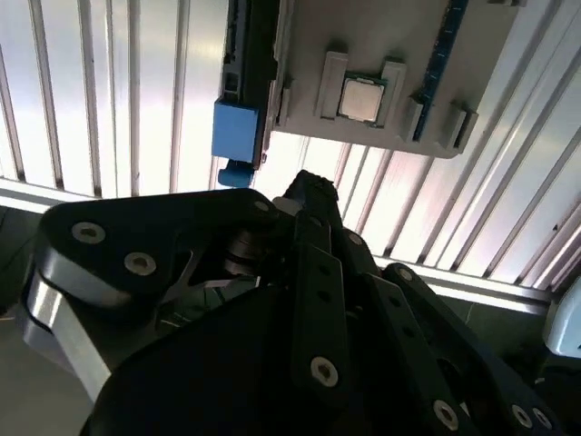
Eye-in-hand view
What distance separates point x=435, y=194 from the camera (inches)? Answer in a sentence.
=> Point x=435, y=194 sits 14.2 inches from the camera.
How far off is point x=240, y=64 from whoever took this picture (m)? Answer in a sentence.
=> Measured from the camera, point x=240, y=64 is 0.159 metres away.
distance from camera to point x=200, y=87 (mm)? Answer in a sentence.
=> From where the picture was taken, point x=200, y=87 is about 317 millimetres away.
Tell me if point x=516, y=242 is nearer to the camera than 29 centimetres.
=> No.
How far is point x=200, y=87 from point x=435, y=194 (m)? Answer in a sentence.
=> The vector from point x=200, y=87 to point x=435, y=194 has a length of 0.247 metres.
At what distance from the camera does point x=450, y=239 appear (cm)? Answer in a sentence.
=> From where the picture was taken, point x=450, y=239 is about 38.6 centimetres away.
